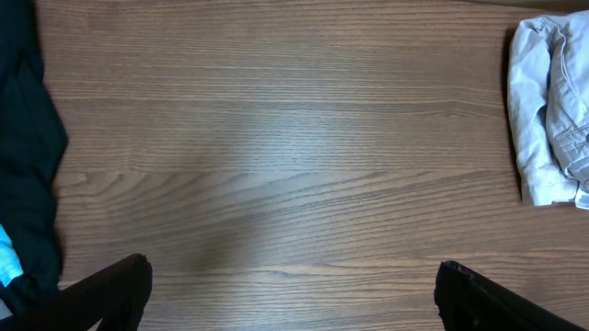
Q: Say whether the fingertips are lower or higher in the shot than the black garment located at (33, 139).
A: The fingertips are lower in the shot.
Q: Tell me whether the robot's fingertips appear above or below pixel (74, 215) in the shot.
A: The robot's fingertips appear below pixel (74, 215) in the shot.
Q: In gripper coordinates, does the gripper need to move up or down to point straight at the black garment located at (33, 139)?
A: In the end effector's frame, pointing straight at the black garment located at (33, 139) requires the gripper to move down.
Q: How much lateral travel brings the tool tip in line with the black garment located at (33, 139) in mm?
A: With respect to the gripper tips, the lateral displacement of the black garment located at (33, 139) is 287 mm to the left.
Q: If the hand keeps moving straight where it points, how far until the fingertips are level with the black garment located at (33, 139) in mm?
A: Along the tool axis, the black garment located at (33, 139) sits beyond the tool tip by 232 mm.
